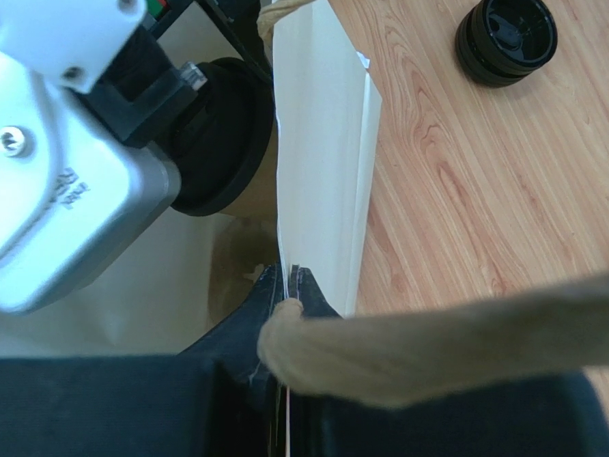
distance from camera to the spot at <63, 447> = 3 cm
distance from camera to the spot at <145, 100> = 7 cm
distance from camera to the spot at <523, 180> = 48 cm
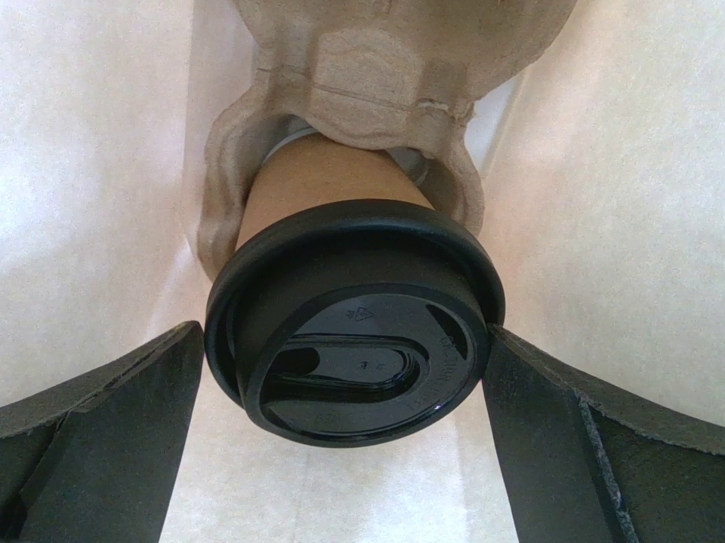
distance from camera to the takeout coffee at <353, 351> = 13 cm
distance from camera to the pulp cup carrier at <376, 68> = 16 cm
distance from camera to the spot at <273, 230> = 13 cm
